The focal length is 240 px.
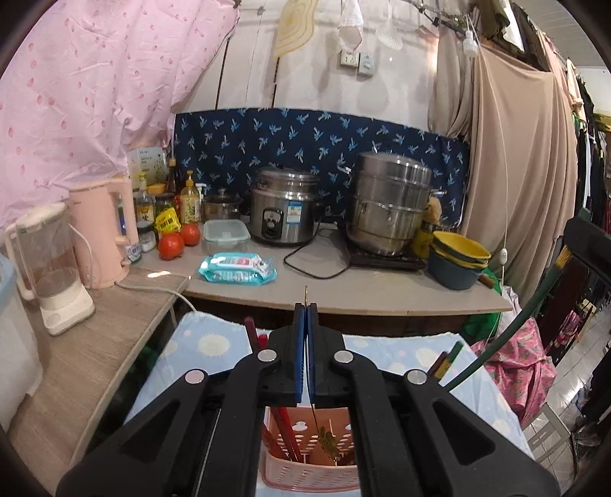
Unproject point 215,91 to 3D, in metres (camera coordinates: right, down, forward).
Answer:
(-0.453, -0.781, 0.925)

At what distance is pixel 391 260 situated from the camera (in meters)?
0.748

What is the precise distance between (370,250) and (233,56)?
1.145 meters

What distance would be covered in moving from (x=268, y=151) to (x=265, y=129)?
0.331ft

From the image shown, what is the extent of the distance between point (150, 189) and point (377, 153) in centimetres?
88.1

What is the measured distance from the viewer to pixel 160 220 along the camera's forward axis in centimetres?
75.9

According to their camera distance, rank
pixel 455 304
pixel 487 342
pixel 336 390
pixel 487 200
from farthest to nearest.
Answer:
pixel 487 200
pixel 487 342
pixel 455 304
pixel 336 390

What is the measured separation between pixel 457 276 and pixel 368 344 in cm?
42.3

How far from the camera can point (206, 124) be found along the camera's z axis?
0.906 meters

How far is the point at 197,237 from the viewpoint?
2.442 ft

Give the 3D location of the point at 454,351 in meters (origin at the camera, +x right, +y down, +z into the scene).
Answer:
(0.133, 0.093, 0.165)

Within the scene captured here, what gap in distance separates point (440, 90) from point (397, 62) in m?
0.266

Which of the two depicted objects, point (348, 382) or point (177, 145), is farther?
point (177, 145)

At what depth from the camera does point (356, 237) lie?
0.790 metres

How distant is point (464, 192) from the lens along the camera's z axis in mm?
931

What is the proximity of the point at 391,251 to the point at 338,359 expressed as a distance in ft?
2.399

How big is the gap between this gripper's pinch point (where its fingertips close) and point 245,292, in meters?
0.457

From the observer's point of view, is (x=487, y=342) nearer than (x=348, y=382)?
No

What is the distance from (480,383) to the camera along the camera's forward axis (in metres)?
0.343

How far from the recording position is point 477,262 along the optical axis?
0.614 meters

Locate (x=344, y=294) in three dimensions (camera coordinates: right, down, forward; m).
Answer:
(0.099, 0.121, 0.602)

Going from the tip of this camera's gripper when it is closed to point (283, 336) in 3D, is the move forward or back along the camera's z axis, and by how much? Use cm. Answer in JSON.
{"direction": "back", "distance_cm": 3.5}

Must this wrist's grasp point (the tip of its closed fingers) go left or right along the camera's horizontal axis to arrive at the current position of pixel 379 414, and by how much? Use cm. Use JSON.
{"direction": "right", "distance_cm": 2.0}

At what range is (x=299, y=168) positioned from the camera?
0.996m

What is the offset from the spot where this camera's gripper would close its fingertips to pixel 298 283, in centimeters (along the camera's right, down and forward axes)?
(-2.1, 6.1, 49.0)

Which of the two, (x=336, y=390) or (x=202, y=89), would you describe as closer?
(x=336, y=390)

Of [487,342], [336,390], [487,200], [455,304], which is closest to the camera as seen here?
[336,390]
